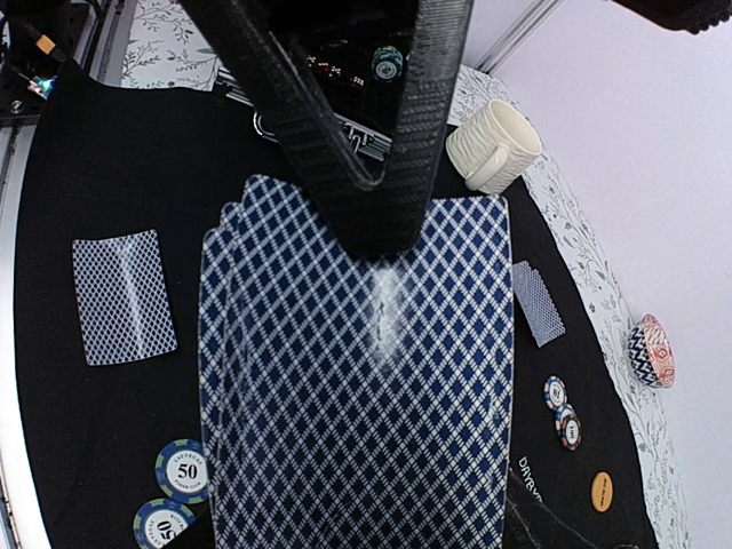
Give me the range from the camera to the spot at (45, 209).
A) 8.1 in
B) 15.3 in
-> A
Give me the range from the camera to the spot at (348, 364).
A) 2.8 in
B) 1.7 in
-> A
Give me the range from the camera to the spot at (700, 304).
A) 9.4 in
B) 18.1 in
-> B
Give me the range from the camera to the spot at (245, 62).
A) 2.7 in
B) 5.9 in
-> A
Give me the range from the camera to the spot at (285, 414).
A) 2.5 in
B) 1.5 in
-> A
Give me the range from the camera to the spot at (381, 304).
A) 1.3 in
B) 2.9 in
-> B
